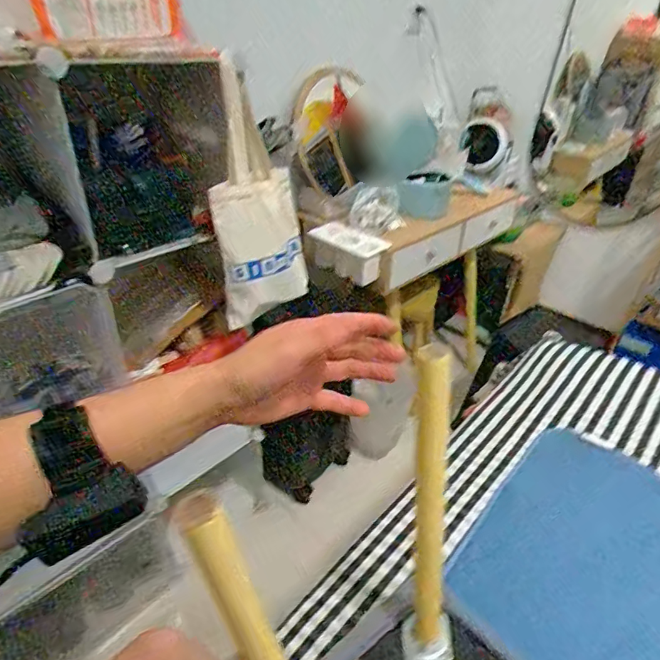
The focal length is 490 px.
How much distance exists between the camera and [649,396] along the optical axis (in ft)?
2.764

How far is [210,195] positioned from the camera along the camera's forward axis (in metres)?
0.833

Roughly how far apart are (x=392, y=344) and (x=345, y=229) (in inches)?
40.63

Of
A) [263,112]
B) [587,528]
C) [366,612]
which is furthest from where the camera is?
[263,112]

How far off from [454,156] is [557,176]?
87.3cm

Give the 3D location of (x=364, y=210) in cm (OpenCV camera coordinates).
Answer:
(10.1, -34.5, 140.8)

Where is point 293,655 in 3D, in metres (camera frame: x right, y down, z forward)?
(-0.041, 0.370, 0.554)

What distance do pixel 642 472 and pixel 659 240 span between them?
4.745 feet

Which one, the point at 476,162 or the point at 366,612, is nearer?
the point at 366,612

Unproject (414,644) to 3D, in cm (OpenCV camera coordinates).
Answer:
(9.1, 33.8, 52.3)

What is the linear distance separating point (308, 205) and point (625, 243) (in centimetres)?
126.5

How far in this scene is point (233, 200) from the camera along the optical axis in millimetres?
851

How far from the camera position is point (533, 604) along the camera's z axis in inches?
22.97

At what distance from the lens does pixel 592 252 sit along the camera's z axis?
197.0 centimetres

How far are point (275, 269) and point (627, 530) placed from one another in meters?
0.703

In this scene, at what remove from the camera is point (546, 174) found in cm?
224.3

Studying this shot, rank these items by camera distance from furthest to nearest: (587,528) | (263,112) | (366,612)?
(263,112) > (587,528) > (366,612)

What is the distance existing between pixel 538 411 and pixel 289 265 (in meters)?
0.538

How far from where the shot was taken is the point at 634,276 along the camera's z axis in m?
1.900

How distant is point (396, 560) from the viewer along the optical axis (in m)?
0.635

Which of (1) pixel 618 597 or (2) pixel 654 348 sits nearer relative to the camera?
(1) pixel 618 597

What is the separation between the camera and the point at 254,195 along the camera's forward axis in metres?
0.863

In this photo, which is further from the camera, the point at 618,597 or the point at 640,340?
the point at 640,340
